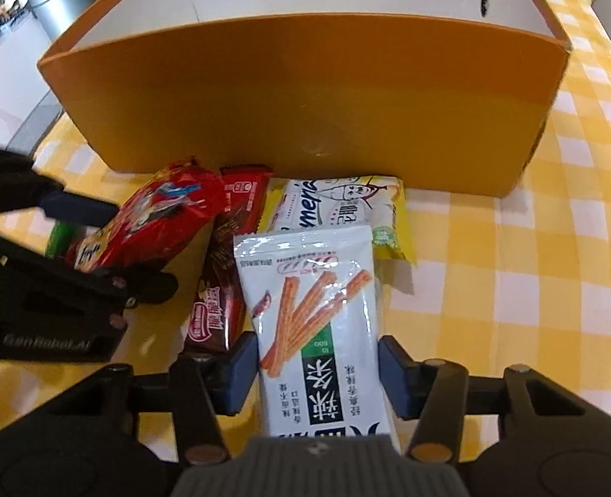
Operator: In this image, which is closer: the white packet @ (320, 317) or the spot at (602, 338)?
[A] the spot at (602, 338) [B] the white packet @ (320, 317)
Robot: B
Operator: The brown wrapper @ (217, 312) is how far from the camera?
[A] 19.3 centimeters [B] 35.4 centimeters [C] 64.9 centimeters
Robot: A
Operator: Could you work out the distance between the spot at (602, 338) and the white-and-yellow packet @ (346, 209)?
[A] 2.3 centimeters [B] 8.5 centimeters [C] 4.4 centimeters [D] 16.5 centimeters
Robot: D
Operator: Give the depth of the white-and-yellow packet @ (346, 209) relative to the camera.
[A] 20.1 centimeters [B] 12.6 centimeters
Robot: A
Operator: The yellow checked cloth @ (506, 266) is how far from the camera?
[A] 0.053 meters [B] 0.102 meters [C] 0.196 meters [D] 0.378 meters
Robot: C
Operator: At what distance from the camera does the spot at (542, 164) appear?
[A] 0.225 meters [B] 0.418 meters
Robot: A
